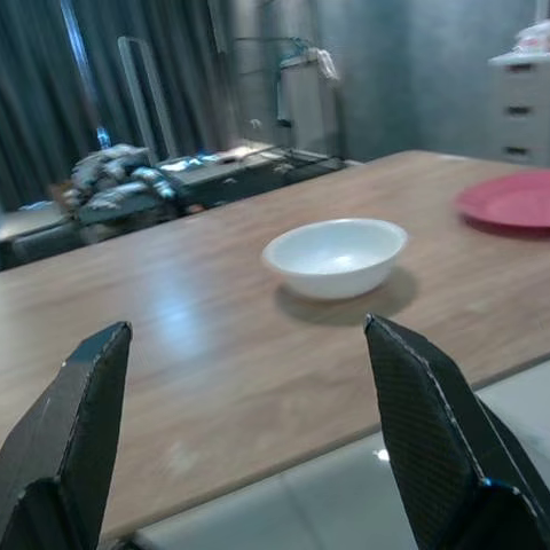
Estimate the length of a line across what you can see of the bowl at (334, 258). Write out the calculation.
Actual span ≈ 12.9 cm
Edge pixels: (264, 258), (395, 258)
Span in the image = 395 - 264 = 131 px
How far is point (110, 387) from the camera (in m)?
0.091
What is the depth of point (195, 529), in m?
0.258
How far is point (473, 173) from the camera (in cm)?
76.0
